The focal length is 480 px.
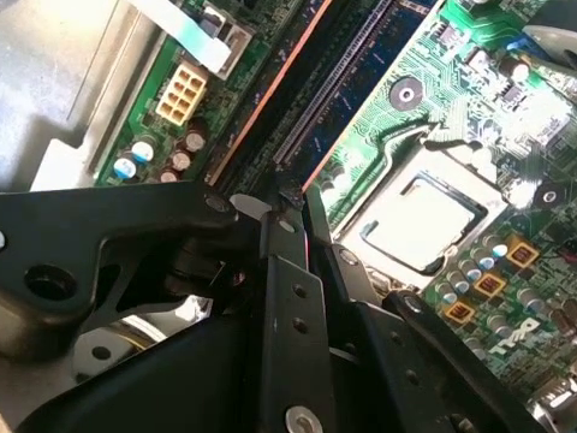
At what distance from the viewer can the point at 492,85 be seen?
0.17 meters

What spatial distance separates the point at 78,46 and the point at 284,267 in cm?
13.0

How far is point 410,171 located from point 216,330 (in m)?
0.12

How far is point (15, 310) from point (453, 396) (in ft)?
0.28

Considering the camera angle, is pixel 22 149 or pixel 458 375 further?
pixel 22 149

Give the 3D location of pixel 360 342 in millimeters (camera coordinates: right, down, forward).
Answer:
(14, 24, 92)

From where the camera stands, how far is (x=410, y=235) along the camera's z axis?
0.637 ft

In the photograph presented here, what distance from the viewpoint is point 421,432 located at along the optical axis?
7.1 centimetres

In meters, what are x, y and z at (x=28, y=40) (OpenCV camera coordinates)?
(-0.097, -0.065, 0.172)

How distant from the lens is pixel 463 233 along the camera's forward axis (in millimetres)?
195

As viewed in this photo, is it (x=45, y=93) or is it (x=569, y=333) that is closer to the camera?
(x=45, y=93)

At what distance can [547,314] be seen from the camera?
0.23 meters

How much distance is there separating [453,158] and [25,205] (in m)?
0.15

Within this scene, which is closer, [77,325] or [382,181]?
[77,325]

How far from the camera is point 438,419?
7.6cm

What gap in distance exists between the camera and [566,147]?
18.3 cm

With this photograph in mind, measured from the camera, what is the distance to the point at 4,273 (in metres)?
0.06

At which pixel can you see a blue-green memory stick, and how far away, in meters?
(368,66), 0.158 meters
